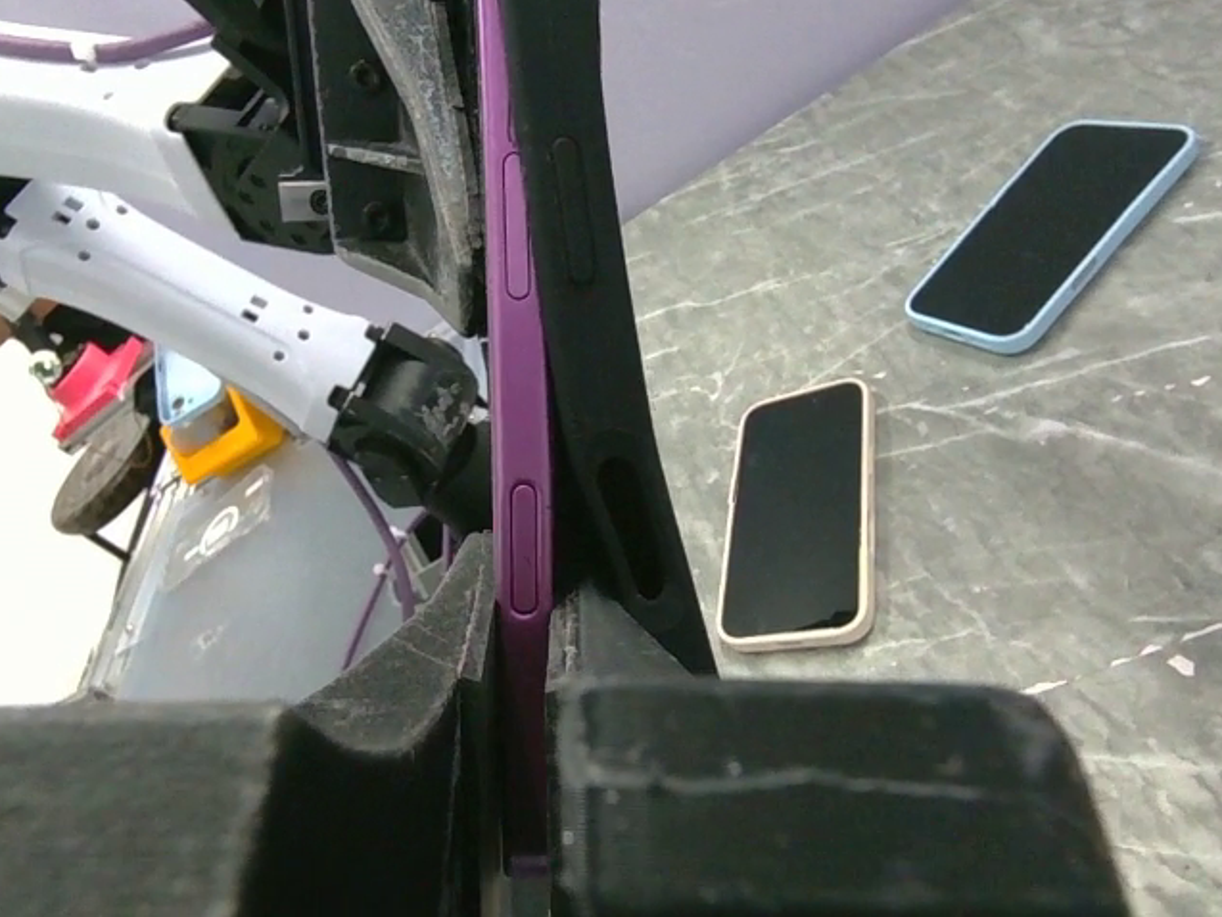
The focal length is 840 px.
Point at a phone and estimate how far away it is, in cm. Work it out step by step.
Pixel: (994, 294)
Opposite edges: (955, 339), (1143, 123)
Size in the image = √((1143 - 955)² + (339 - 123)²) = 286 px
True size ≈ 15.4 cm
Depth = focal length × true size / size in the image = 840 × 15.4 / 286 = 45.2 cm
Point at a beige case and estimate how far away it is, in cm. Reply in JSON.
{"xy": [823, 637], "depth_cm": 37.2}
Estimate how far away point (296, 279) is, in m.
0.76
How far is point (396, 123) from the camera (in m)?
0.18
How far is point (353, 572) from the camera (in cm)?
64.4
